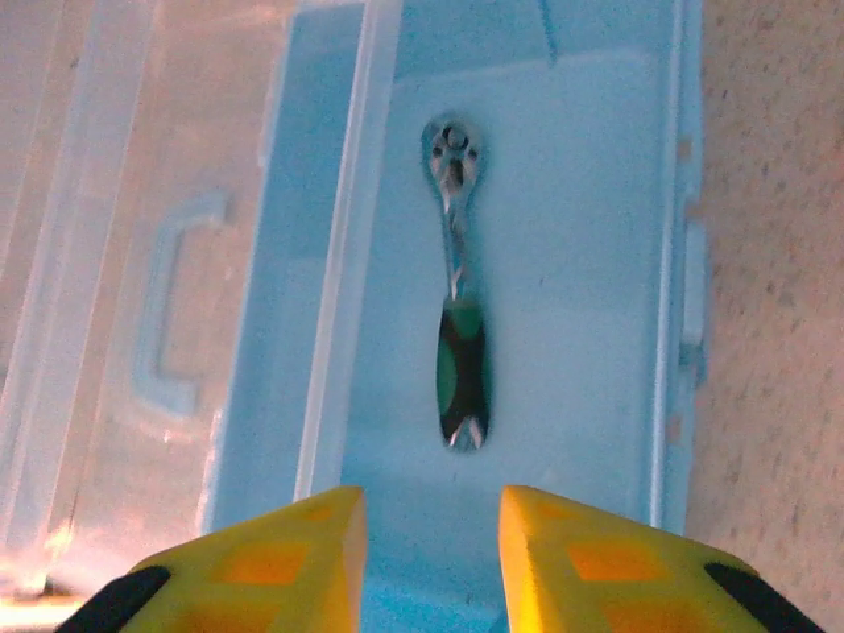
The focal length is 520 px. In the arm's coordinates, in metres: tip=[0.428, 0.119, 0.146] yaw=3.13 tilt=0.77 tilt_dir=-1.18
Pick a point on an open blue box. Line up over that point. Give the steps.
Open blue box: pixel (595, 264)
Going straight down, the gripper lands at: (544, 474)
Gap right in the picture ≈ 0.028 m
Gap up in the picture ≈ 0.087 m
Picture right, in the arm's axes = (cos(yaw), sin(yaw)) = (cos(3.13), sin(3.13)) = (-1.000, 0.012)
Picture up, in the arm's axes = (-sin(yaw), cos(yaw)) = (-0.012, -1.000)
Move = gap right * picture right + gap up * picture up = 0.028 * (-1.000, 0.012) + 0.087 * (-0.012, -1.000) = (-0.029, -0.087) m
Target = tip + move = (0.428, 0.119) + (-0.029, -0.087) = (0.399, 0.032) m
Length of the move = sqrt((-0.029)^2 + (-0.087)^2) = 0.092 m
Lined up before moving (within 0.02 m)? 0.092 >= 0.02, so no
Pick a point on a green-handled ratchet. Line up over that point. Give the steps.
Green-handled ratchet: pixel (460, 342)
Going straight down, the gripper lands at: (544, 474)
Gap right in the picture ≈ -0.029 m
Gap up in the picture ≈ 0.056 m
Picture right, in the arm's axes = (cos(yaw), sin(yaw)) = (cos(3.13), sin(3.13)) = (-1.000, 0.012)
Picture up, in the arm's axes = (-sin(yaw), cos(yaw)) = (-0.012, -1.000)
Move = gap right * picture right + gap up * picture up = -0.029 * (-1.000, 0.012) + 0.056 * (-0.012, -1.000) = (0.028, -0.056) m
Target = tip + move = (0.428, 0.119) + (0.028, -0.056) = (0.456, 0.063) m
Length of the move = sqrt(0.028^2 + (-0.056)^2) = 0.063 m
Lined up before moving (within 0.02 m)? 0.063 >= 0.02, so no
